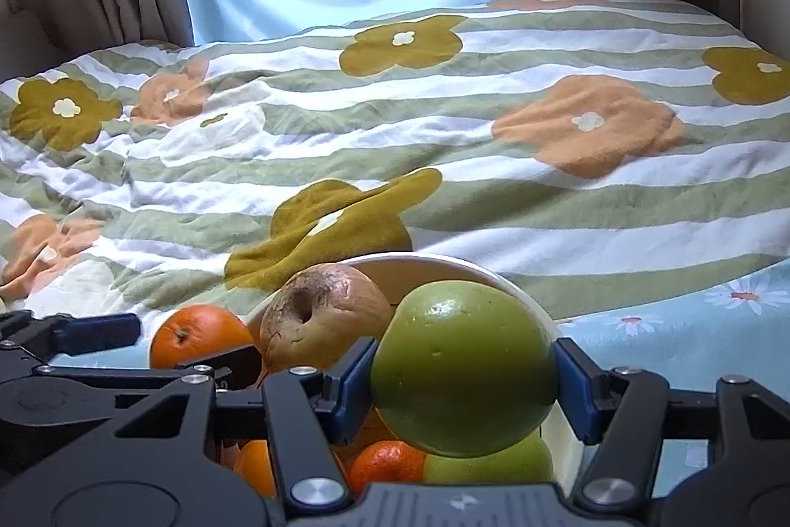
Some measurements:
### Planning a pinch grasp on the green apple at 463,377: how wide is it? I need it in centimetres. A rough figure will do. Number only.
5

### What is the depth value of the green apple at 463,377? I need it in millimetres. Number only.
113

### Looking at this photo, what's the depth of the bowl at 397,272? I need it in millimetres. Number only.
291

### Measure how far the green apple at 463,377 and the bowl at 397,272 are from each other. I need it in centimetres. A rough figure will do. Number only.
18

